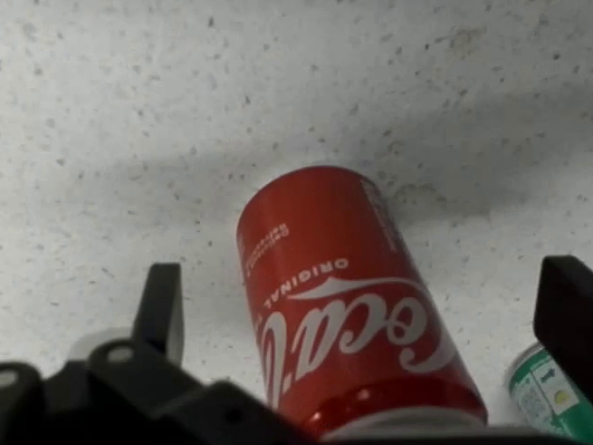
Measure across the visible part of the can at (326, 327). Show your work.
Real span ~ 5.1 cm
Edge pixels: (260, 361), (422, 280)
Apparent span = sqrt((422 - 260)**2 + (361 - 280)**2) = 181 px
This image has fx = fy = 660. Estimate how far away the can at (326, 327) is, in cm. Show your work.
Depth = focal length * real span / apparent span = 660 * 5.1 / 181 = 18.6 cm
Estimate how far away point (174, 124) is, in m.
0.217
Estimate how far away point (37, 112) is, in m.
0.207
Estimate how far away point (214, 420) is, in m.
0.090
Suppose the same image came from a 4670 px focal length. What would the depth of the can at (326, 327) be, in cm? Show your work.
Depth = focal length * real span / apparent span = 4670 * 5.1 / 181 = 131.6 cm
